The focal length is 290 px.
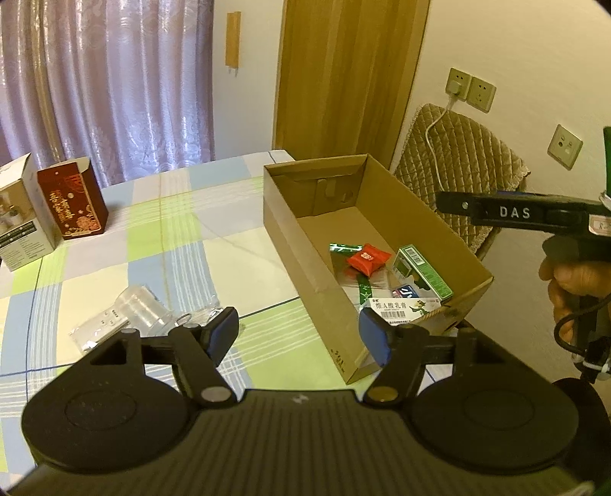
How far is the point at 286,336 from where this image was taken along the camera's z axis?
383 mm

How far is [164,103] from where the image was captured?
47.12 inches

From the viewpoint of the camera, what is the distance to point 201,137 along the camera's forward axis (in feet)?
4.70

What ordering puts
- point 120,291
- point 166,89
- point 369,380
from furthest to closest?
point 166,89 > point 120,291 > point 369,380

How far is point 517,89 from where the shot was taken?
515 millimetres

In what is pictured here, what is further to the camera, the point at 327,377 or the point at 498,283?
the point at 498,283

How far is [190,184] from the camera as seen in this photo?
2.019ft

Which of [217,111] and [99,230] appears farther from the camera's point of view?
[217,111]

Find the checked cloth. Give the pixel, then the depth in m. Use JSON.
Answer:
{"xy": [153, 244], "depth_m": 0.473}

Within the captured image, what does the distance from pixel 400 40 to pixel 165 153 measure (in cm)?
127.3

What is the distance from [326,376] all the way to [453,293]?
229 mm

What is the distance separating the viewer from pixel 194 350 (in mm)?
81

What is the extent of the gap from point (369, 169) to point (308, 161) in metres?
0.13

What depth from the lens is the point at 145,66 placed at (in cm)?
101.8

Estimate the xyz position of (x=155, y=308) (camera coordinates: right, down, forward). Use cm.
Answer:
(-20.4, 9.0, 35.6)

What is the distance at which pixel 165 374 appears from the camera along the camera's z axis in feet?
1.01

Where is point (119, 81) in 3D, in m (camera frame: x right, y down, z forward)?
(-0.879, -0.784, 1.004)

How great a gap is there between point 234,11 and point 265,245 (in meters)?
0.89

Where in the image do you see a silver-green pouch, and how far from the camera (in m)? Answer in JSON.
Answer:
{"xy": [361, 284], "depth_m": 0.386}
